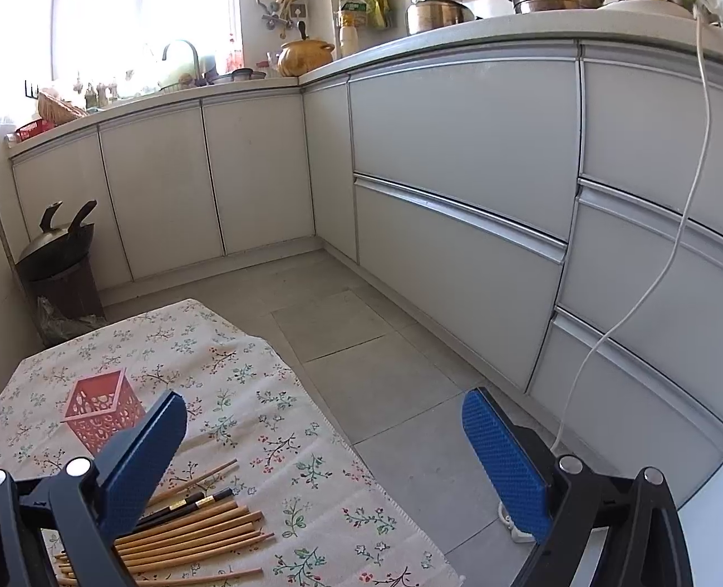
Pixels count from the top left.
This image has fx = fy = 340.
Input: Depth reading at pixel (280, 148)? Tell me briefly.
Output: Looks like 1260 millimetres.
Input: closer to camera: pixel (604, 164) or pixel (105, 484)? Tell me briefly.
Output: Pixel (105, 484), by the look of it.
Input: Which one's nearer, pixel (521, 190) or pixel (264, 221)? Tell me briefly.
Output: Pixel (521, 190) sits closer.
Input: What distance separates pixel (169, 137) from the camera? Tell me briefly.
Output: That's 1023 millimetres.
